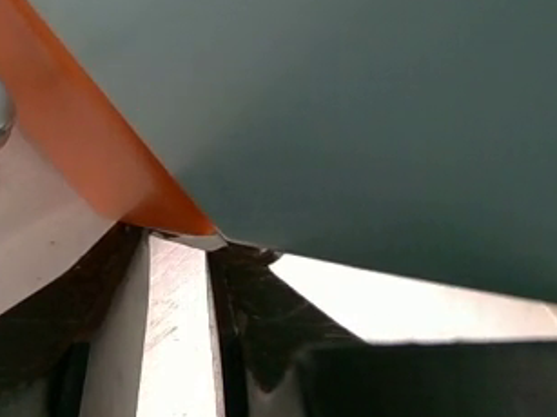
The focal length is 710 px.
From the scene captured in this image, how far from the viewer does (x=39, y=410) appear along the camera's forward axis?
5.9 cm

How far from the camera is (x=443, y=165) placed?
0.05m

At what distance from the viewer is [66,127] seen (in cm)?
11.2

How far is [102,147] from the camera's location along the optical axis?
0.340 ft

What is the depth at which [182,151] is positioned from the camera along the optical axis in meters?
0.07

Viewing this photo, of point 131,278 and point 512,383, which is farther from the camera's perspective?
point 131,278

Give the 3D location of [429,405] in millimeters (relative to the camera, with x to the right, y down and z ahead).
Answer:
(7, 9, 34)

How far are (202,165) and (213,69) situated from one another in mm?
18

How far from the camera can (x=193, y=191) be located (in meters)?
0.08

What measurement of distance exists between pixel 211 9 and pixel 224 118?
0.043ft

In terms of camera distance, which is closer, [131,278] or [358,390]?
[358,390]

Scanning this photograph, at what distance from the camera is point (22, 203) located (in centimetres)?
15.1

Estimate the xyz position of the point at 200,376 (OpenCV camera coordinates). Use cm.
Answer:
(-1.9, 4.0, 17.1)

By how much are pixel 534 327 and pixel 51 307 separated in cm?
16.2

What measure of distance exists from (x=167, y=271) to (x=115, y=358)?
0.196 feet

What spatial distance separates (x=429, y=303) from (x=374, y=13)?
166mm

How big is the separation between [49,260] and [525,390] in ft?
0.44

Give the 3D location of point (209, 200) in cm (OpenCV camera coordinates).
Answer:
(-0.8, -0.1, 8.0)

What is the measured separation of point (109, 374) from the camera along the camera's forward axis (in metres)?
0.10

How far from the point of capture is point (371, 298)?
7.52 inches

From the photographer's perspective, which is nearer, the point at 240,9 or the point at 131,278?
the point at 240,9
